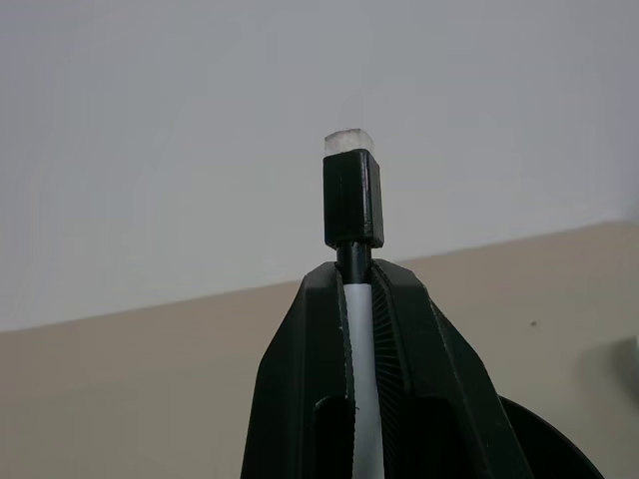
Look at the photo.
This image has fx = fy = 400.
camera range to the point at <368, 427> ... 0.078 meters
distance camera to the point at <461, 376> ... 0.061 meters
camera-to-point at <285, 334> distance ... 0.069 meters
nearest pick (the point at <274, 363>, the point at <349, 278>) ... the point at <274, 363>
the point at <325, 315> depth ... 0.070 meters
camera range to the point at <443, 337> ... 0.065 meters
